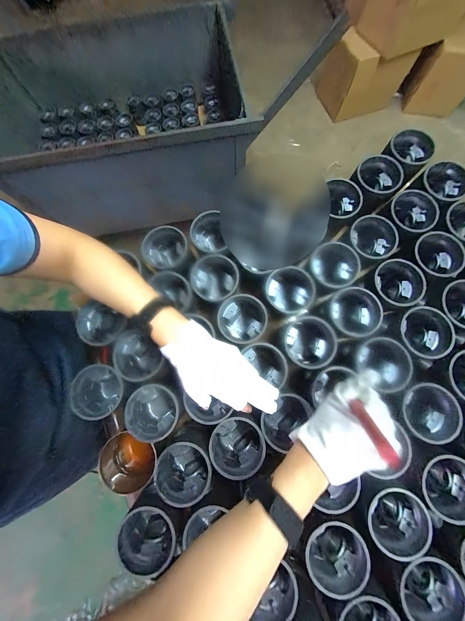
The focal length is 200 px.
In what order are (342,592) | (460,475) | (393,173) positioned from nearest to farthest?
(342,592) → (460,475) → (393,173)

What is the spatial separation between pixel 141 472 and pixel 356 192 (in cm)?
71.2

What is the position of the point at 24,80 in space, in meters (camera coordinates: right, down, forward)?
(-1.107, -1.222, 1.060)

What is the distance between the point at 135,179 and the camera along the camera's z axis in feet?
3.11

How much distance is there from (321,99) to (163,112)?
120.9 centimetres

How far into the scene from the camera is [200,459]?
1.242 ft

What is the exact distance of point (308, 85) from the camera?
1458 mm

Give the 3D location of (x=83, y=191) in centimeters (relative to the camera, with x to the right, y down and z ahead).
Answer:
(-75.2, -59.7, 100.5)

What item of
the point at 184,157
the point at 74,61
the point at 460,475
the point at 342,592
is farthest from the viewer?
the point at 74,61

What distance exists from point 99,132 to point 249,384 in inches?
63.42

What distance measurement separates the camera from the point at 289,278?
1.369 ft

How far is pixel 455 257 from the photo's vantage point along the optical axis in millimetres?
392

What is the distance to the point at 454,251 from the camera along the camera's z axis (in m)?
0.39

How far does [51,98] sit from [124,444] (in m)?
1.80

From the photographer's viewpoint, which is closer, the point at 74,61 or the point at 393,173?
the point at 393,173

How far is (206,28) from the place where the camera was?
3.456 feet

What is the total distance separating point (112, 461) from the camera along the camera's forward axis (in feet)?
1.24

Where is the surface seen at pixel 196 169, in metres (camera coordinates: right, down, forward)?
(-0.168, -0.662, 0.937)

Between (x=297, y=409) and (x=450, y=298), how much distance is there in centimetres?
38.5

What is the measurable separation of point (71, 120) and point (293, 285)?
1.64m

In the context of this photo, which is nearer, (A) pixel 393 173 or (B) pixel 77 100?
(A) pixel 393 173

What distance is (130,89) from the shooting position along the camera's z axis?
3.862 feet
